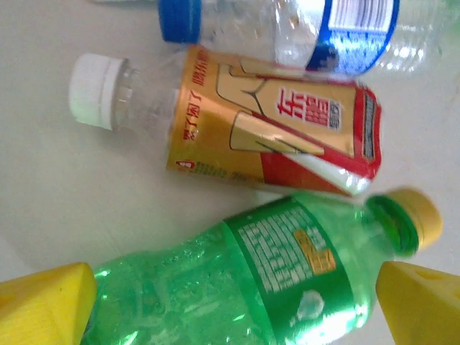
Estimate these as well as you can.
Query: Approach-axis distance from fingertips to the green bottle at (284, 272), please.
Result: 0.7cm
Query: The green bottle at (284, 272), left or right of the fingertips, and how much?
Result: right by 1.8cm
